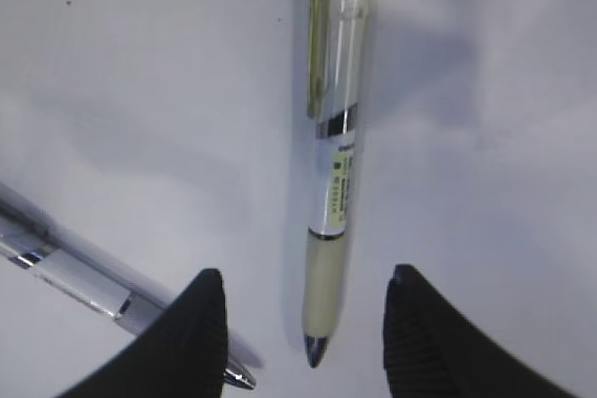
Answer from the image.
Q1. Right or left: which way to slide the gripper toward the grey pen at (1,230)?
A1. left

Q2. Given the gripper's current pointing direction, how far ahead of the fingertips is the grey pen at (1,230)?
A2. 5.5cm

